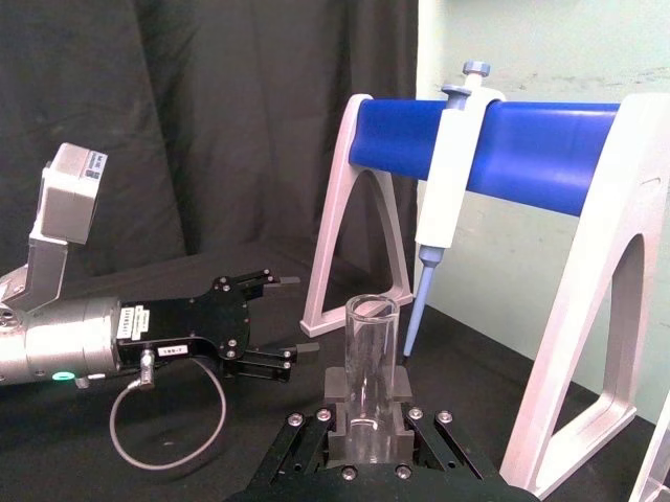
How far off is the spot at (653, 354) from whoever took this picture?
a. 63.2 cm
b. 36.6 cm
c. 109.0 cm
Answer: a
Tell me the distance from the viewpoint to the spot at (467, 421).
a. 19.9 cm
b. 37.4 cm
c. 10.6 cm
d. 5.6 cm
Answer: b
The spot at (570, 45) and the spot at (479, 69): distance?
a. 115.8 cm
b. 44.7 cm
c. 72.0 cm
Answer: b
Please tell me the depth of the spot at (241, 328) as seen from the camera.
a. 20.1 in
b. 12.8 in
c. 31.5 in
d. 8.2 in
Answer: b
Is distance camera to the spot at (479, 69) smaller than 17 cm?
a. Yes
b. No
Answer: b
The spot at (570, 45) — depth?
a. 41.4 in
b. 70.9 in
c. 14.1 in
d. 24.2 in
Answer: d
